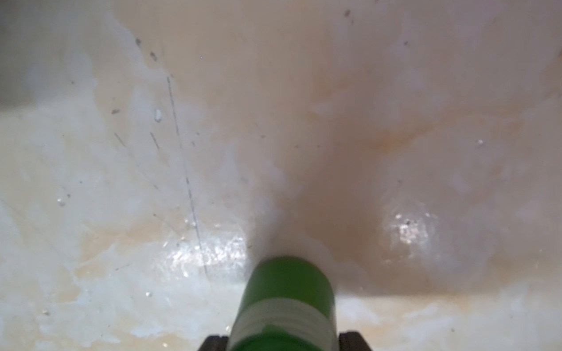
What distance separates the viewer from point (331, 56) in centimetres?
8.8

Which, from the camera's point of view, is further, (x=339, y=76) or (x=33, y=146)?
(x=33, y=146)

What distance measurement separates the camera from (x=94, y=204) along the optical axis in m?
0.113

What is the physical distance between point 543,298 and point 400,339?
4.9 cm

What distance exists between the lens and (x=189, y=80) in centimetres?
9.5

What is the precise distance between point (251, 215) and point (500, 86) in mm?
83

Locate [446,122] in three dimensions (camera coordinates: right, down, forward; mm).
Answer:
(49, -14, 89)

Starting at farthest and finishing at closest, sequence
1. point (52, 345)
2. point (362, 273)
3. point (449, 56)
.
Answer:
point (52, 345) → point (362, 273) → point (449, 56)

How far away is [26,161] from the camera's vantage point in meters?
0.111

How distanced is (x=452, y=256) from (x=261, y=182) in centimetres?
6.9

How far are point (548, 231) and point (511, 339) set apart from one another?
4.1cm

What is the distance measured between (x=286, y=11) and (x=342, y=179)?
0.162 ft

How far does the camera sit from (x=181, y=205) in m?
0.108

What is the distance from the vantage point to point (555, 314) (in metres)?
0.102

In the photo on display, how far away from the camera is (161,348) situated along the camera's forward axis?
13.0cm

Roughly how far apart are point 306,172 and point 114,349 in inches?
4.72

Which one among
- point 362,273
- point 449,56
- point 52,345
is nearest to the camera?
point 449,56

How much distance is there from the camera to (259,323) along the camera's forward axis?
78 mm

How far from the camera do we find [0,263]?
12.8 centimetres

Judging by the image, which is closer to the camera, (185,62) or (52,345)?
(185,62)

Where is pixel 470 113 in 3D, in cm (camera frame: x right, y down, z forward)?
(5.5, -1.7, 8.7)

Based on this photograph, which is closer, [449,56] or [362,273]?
[449,56]

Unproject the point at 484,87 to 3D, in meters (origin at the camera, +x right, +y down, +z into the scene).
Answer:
(0.057, -0.023, 0.085)
